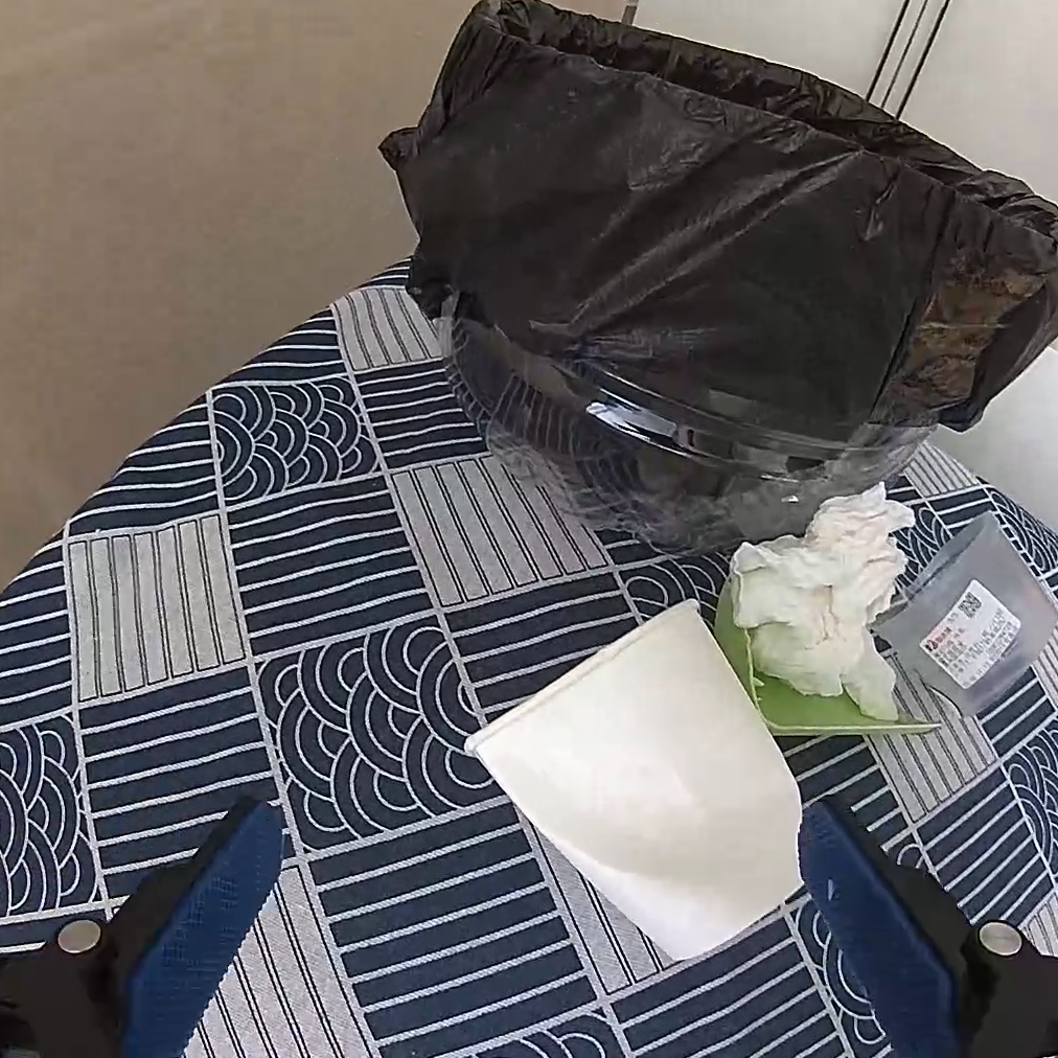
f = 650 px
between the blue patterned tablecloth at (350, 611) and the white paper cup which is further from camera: The blue patterned tablecloth
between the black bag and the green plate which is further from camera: The green plate
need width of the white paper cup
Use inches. 2.7 inches
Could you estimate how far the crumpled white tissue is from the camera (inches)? 8.3 inches
